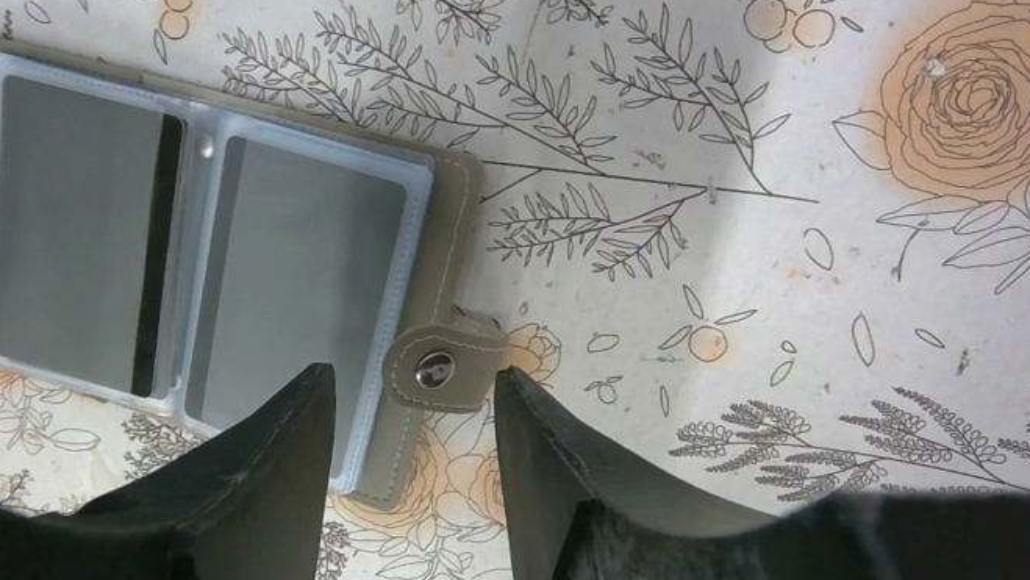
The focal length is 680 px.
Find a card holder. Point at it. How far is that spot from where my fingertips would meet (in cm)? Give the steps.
Where the fingertips would meet: at (413, 383), depth ~ 14.9 cm
Card holder: at (224, 236), depth ~ 18.6 cm
Forward = object depth - fingertip depth = 18.6 - 14.9 = 3.7 cm
Right of the fingertips ~ -5.2 cm
Down from the fingertips ~ -3.6 cm
Distance = sqrt(forward**2 + right**2 + down**2) = sqrt(3.7**2 + (-5.2)**2 + (-3.6)**2) = 7.3 cm
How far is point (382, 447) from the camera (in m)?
0.19
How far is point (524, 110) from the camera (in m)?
0.17
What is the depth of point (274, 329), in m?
0.19
